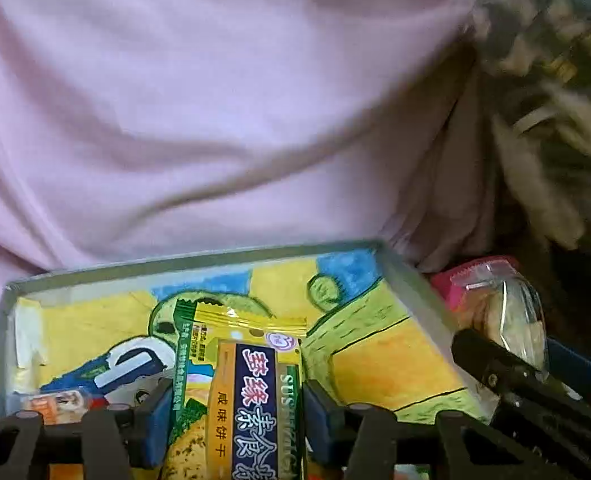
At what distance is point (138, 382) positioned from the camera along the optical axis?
24.7cm

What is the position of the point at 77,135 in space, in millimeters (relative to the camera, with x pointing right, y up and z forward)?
(-153, 80, 264)

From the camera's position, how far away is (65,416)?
0.531ft

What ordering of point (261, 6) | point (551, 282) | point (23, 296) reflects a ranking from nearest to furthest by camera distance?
point (23, 296) → point (261, 6) → point (551, 282)

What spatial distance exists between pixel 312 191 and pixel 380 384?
18.2cm

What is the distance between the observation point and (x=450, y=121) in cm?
46.1

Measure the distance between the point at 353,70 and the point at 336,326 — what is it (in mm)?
229

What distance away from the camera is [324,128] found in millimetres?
351

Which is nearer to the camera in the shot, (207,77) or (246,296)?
(207,77)

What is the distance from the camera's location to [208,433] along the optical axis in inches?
4.54

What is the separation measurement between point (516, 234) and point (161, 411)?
44.6cm

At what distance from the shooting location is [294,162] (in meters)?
0.357

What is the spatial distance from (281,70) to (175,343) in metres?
0.236

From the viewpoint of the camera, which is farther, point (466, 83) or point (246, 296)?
point (466, 83)

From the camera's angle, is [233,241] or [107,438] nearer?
[107,438]

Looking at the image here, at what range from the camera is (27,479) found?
54mm

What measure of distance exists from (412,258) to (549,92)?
235mm

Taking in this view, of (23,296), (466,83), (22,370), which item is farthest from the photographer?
(466,83)

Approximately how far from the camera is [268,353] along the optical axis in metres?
0.144

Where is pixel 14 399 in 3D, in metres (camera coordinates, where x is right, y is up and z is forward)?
(-0.168, -0.094, 0.196)

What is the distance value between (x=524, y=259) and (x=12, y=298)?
487 mm

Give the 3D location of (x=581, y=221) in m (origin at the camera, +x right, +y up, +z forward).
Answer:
(0.264, 0.025, 0.318)

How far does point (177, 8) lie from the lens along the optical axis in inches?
11.02
